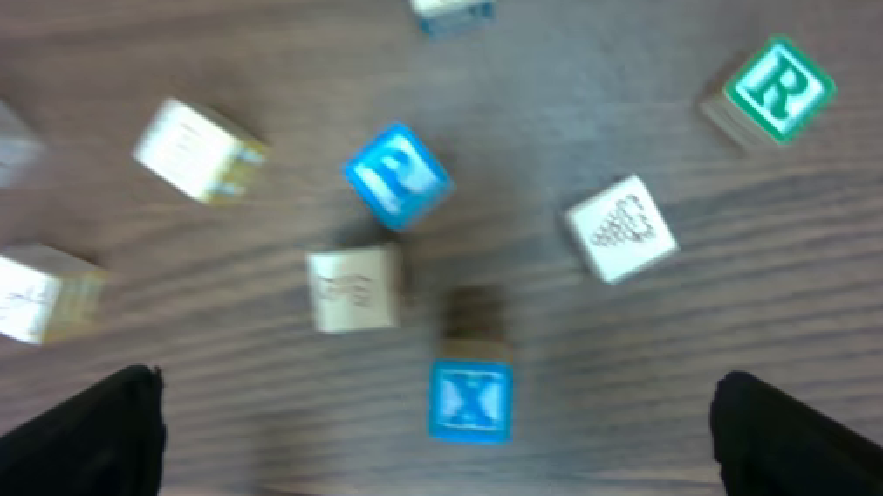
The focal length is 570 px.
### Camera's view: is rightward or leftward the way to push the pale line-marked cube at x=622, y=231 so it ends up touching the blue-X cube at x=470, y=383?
leftward

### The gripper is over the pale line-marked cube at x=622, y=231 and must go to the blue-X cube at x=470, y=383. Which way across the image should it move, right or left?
left

